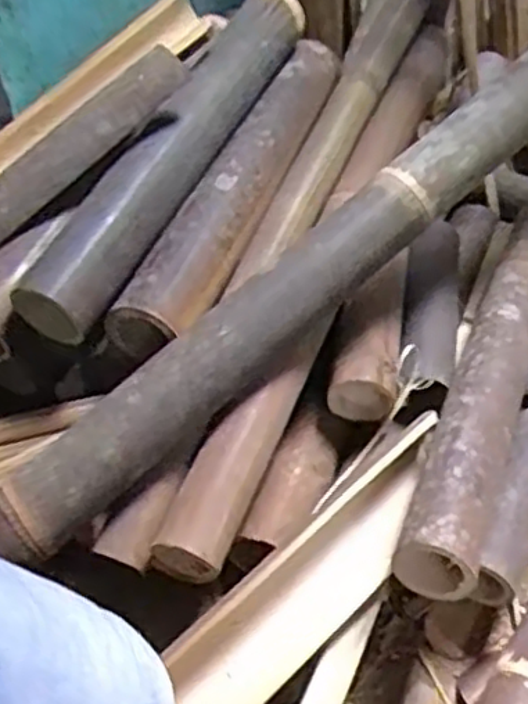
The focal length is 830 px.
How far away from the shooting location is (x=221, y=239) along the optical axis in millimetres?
822

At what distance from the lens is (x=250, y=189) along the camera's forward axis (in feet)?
2.865

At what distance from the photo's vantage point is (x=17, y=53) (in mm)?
910

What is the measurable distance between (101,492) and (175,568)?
0.088m

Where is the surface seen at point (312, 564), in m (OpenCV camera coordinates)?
(0.043, 0.190, 0.731)

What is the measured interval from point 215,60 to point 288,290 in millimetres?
322

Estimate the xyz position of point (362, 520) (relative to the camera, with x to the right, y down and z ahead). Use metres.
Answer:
(0.091, 0.155, 0.754)

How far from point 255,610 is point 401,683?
15.3 centimetres

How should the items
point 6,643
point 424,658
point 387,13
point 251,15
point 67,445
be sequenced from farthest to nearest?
point 387,13
point 251,15
point 424,658
point 67,445
point 6,643

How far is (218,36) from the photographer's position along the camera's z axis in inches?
36.16

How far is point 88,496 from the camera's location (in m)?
0.681

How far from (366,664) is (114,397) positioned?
327 mm

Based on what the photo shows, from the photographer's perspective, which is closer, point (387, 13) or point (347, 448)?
point (347, 448)

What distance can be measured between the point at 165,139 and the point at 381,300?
27.2cm

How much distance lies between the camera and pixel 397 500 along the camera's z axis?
2.543 feet

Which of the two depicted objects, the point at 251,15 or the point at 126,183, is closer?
the point at 126,183

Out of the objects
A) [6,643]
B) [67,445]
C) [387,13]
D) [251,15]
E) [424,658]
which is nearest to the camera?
[6,643]

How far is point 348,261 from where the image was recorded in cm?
75.0

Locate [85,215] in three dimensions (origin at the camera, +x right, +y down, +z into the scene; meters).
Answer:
(-0.173, -0.132, 0.813)

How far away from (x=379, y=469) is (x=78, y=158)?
16.02 inches

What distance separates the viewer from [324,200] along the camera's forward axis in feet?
2.913

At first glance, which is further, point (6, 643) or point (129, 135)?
point (129, 135)

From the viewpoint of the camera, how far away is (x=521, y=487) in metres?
0.758
